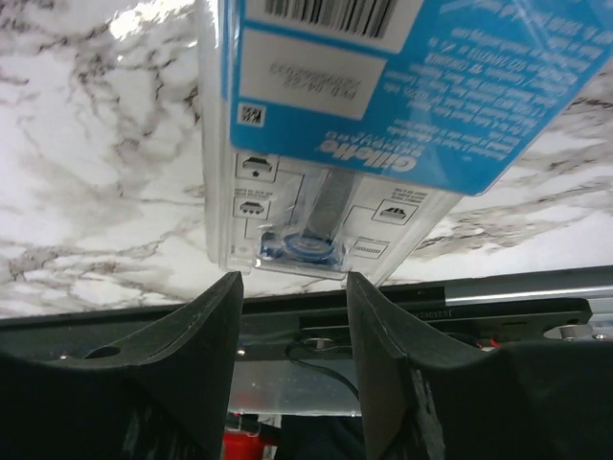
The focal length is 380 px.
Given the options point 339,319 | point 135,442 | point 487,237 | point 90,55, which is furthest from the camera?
point 339,319

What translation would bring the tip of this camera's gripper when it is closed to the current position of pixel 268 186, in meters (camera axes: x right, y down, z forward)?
(-0.011, -0.039, 0.009)

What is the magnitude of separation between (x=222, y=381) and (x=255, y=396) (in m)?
0.561

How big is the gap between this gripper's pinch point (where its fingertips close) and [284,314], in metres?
0.146

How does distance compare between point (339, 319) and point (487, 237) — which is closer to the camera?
point (487, 237)

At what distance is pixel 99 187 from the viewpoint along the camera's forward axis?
0.543 ft

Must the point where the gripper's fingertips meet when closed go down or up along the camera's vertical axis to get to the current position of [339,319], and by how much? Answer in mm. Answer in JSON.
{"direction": "down", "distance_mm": 47}

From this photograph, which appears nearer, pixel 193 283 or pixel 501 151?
pixel 501 151

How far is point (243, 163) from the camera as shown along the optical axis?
14.7cm

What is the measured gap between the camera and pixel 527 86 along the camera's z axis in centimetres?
8.6

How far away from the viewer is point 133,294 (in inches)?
10.74

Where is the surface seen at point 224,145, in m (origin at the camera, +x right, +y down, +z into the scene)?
(-0.031, -0.032, 0.140)

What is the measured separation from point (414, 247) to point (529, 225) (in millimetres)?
53

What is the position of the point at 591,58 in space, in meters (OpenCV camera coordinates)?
(0.061, -0.037, 0.080)

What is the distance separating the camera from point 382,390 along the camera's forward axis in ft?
0.272

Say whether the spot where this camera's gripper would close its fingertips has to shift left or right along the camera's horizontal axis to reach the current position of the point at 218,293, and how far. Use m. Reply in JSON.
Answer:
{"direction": "left", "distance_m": 0.023}

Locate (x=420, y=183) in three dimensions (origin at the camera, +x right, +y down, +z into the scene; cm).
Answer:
(3.5, -1.5, 11.8)

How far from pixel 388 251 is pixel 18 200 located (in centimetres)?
18.4

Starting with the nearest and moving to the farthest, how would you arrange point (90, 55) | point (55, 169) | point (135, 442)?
point (135, 442)
point (90, 55)
point (55, 169)

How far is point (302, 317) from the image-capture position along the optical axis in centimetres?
29.0

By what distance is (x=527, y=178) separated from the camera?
14.6 centimetres

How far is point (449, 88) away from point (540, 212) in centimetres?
10.5

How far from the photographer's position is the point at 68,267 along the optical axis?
240 millimetres

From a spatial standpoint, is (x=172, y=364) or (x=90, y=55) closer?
(x=172, y=364)

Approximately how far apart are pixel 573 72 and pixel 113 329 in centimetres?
36.3

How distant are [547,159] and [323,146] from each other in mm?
88

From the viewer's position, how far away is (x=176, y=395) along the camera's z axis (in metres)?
0.077
